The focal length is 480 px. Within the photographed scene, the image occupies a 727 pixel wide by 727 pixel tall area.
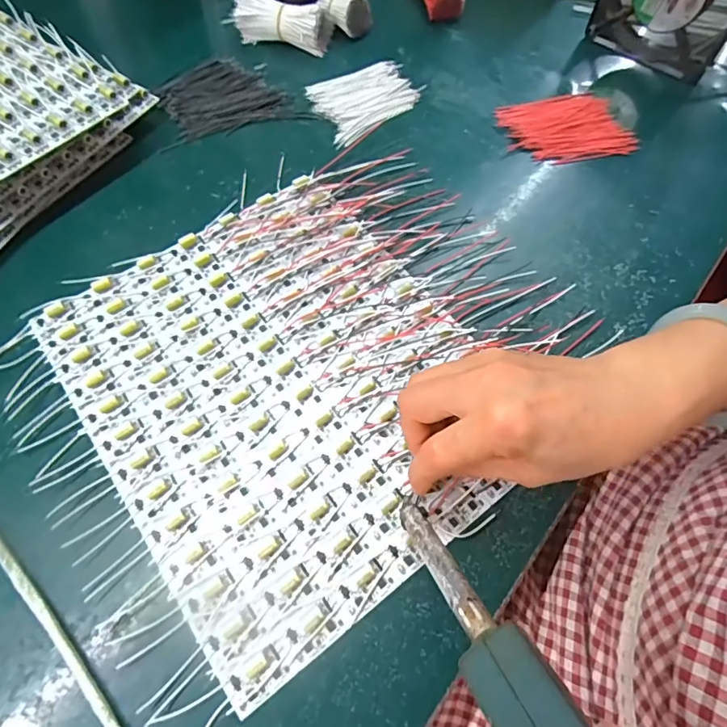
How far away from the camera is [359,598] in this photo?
265 mm

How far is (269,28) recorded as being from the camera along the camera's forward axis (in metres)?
0.46

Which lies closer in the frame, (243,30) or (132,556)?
(132,556)

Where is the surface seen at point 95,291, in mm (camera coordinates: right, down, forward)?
(-193, -52, 344)

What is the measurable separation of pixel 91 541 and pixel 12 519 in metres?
0.05

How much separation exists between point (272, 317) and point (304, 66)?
287 millimetres

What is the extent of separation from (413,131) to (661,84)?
0.25 m

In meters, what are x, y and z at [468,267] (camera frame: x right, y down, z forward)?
(0.081, -0.073, 0.366)

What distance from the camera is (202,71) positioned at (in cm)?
44.4

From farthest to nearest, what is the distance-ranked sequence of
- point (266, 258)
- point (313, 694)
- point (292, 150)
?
point (292, 150) > point (266, 258) > point (313, 694)

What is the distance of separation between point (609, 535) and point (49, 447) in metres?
0.36

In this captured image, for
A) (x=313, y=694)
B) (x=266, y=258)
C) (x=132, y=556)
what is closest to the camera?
(x=313, y=694)

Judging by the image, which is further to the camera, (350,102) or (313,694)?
(350,102)

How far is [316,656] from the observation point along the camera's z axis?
0.829 ft

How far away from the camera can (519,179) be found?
1.331 feet

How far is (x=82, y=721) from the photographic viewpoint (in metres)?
0.24

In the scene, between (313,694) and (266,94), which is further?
(266,94)

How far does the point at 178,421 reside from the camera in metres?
0.30

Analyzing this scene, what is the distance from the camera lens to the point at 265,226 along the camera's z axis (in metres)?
0.37

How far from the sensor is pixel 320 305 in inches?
13.66

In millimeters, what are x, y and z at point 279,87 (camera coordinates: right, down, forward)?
(-78, -256, 444)

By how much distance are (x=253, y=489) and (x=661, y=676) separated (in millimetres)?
251

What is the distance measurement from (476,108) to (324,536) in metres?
0.40
